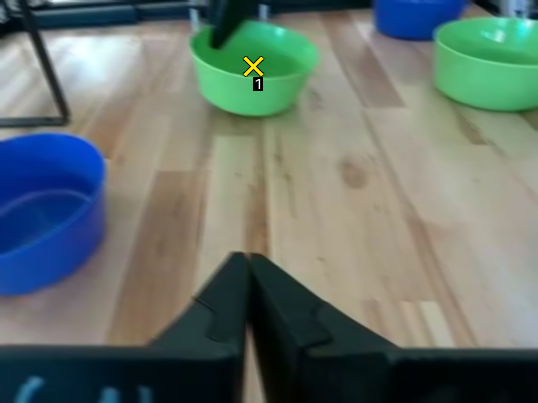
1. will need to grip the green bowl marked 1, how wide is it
10.2 centimeters
